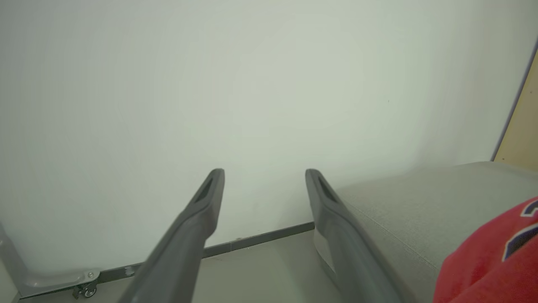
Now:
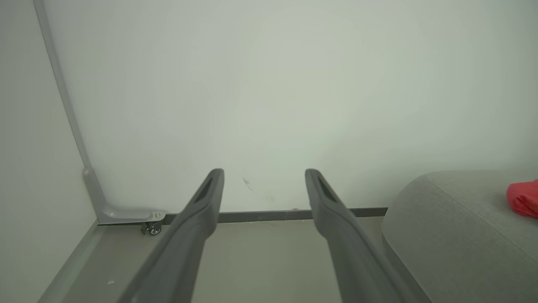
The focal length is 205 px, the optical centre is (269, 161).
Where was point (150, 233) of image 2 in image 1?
[84, 296]
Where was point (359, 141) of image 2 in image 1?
[284, 167]
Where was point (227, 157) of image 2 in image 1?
[161, 201]
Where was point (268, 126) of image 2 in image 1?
[198, 166]
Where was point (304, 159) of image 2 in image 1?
[239, 190]
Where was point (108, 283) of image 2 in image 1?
out of view
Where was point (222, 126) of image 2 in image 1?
[151, 173]
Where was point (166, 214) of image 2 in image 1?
[101, 272]
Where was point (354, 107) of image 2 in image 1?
[274, 140]
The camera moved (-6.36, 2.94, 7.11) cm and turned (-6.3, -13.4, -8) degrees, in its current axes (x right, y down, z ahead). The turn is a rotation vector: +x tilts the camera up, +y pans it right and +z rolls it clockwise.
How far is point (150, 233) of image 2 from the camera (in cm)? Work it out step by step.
Match in image 1: (84, 296)
Lens distortion: too large to triangulate
Estimated depth ≈ 68.8 cm
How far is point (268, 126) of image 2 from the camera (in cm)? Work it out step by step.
Match in image 1: (198, 166)
Lens distortion: small
With the camera's turn undone = (198, 166) rotated by (6.3, 13.4, 8) degrees = (250, 137)
Shift in x = 250 − 268 = -18 px
Pixels from centre = 250 − 269 = -19 px
Depth = (focal length × move right − pixels from centre × move ahead) / shift = (205 × (-6.36) − (-19) × 7.11) / (-18) = (-1303.8 − (-135.09)) / (-18) = -1168.71 / (-18) = 64.9 cm
